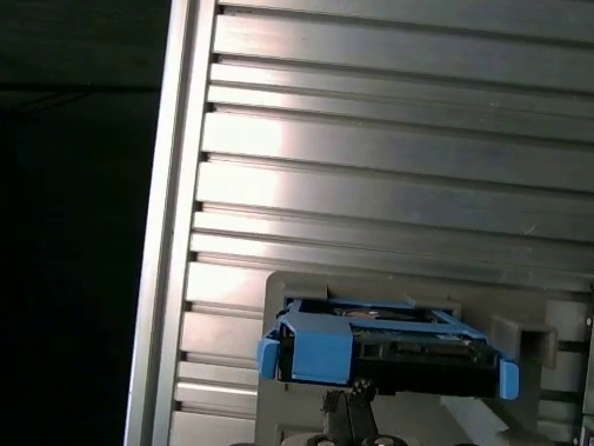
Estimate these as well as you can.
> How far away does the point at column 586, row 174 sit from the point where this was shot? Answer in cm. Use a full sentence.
The point at column 586, row 174 has a depth from the camera of 35 centimeters.
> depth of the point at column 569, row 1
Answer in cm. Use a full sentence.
The z-distance from the camera to the point at column 569, row 1 is 36 centimeters.
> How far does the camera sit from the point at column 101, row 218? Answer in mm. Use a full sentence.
The z-distance from the camera to the point at column 101, row 218 is 1167 millimeters.
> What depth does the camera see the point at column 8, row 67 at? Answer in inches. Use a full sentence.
Measured from the camera, the point at column 8, row 67 is 48 inches away.
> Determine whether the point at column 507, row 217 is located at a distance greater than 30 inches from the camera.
No
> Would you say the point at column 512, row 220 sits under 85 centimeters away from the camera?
Yes
